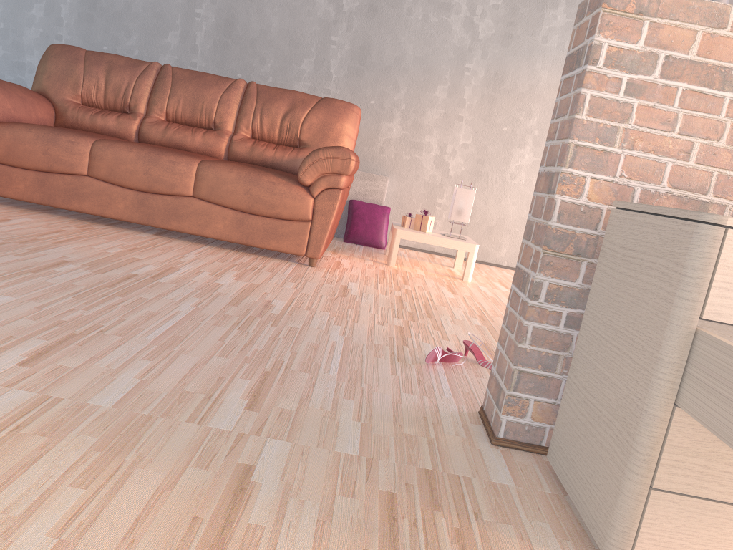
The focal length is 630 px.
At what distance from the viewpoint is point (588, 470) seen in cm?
120

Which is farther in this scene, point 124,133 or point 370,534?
point 124,133

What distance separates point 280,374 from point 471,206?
266cm

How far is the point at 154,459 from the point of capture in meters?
1.13

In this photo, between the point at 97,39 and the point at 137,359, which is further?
the point at 97,39

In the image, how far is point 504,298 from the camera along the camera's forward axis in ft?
12.0

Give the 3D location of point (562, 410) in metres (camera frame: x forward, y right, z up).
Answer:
(1.40, 0.43, -0.30)

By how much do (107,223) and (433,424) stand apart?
8.44 feet

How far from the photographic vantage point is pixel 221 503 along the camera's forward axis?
1.04 metres

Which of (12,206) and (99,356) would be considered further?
(12,206)

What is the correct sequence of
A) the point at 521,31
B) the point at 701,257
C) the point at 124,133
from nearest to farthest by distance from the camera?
the point at 701,257 < the point at 124,133 < the point at 521,31

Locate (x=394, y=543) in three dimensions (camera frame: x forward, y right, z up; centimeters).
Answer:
(102, 5, -43)

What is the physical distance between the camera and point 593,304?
4.40 feet

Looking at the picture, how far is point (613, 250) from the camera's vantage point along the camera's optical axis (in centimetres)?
130

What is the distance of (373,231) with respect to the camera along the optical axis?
4.73 metres

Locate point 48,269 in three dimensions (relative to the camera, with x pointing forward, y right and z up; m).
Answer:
(2.28, -1.14, 0.02)

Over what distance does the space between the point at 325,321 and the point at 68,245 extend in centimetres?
124

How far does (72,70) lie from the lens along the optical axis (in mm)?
3934

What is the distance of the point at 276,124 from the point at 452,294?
155 cm

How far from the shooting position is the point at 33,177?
10.9 ft

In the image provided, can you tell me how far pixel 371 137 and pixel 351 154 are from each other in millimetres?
1754

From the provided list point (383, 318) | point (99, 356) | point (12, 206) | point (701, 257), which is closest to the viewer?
point (701, 257)

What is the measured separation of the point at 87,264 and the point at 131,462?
1562 mm
